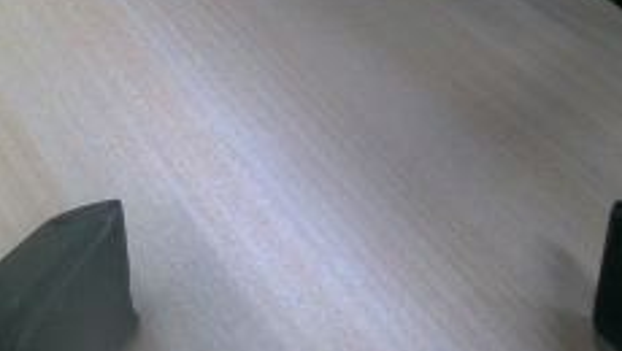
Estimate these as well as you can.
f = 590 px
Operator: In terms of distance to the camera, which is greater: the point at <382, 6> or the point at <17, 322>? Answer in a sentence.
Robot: Comparing the point at <382, 6> with the point at <17, 322>, the object at greater depth is the point at <382, 6>.
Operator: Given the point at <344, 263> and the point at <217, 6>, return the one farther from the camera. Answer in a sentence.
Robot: Of the point at <344, 263> and the point at <217, 6>, the more remote from the camera is the point at <217, 6>.
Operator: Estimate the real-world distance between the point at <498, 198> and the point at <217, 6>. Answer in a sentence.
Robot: Going straight from the point at <498, 198> to the point at <217, 6> covers 78 mm.
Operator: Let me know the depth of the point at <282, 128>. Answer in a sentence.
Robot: The range from the camera to the point at <282, 128> is 122 mm.
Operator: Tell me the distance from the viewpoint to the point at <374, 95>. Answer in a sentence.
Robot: The point at <374, 95> has a depth from the camera of 126 mm.
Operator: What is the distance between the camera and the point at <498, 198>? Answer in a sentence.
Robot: From where the picture was taken, the point at <498, 198> is about 113 mm away.
